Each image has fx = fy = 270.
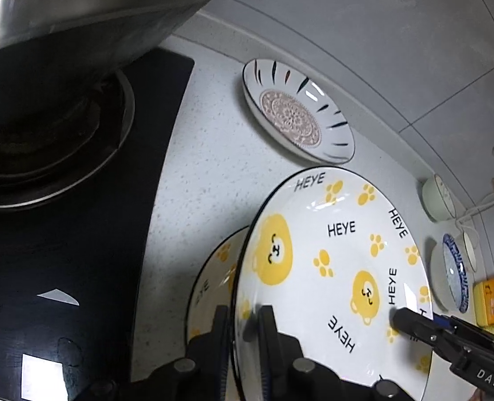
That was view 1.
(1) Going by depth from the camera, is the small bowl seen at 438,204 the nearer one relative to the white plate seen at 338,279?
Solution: No
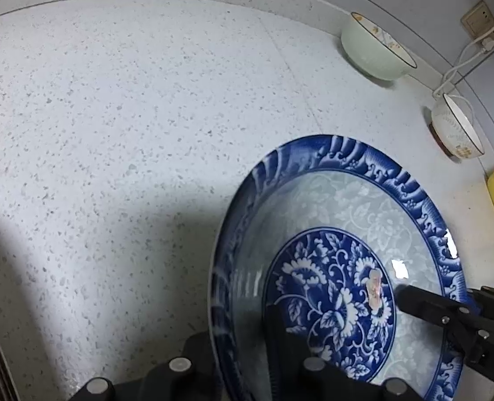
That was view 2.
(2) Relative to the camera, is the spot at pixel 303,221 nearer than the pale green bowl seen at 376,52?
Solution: Yes
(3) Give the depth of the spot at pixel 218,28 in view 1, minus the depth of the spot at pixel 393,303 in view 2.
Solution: 19.5 cm
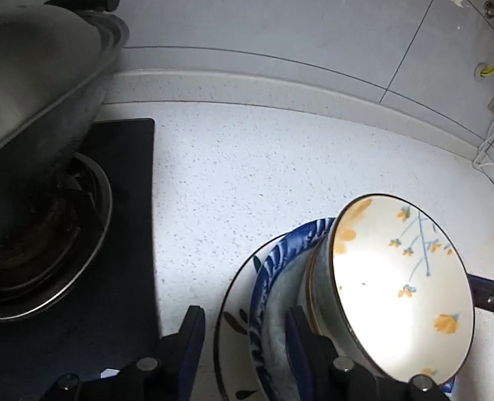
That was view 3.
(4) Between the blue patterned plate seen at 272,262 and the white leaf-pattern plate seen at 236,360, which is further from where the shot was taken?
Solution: The blue patterned plate
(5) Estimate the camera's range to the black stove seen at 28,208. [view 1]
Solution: 15.5 cm
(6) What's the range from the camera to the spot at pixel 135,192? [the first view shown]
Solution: 20.9 cm
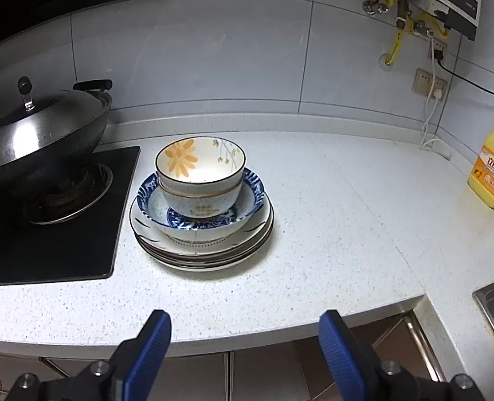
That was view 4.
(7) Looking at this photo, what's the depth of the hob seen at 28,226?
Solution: 37.7 cm
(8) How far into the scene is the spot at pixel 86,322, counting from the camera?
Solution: 26.1 cm
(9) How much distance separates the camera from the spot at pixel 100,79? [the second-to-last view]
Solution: 12.9 cm
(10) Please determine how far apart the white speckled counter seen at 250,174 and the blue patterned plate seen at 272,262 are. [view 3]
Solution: 16.5 cm
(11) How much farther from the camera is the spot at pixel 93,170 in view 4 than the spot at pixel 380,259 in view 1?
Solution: 29.4 cm
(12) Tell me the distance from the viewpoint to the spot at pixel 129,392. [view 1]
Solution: 6.4 cm
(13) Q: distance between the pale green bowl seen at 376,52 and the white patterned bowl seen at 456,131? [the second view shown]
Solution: 15.3 cm
